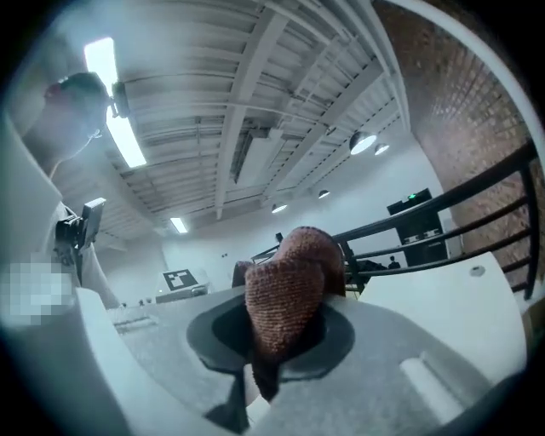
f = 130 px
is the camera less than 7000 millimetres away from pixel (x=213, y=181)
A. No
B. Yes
B
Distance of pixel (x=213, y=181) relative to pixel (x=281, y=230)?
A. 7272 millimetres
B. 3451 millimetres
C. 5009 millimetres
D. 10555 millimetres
B
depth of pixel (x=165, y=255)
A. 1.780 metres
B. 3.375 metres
B
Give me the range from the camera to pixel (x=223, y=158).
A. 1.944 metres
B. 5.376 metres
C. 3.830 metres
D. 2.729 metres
A
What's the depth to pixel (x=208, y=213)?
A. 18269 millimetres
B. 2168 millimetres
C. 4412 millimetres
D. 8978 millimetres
C
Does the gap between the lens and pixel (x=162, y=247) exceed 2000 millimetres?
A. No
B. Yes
B
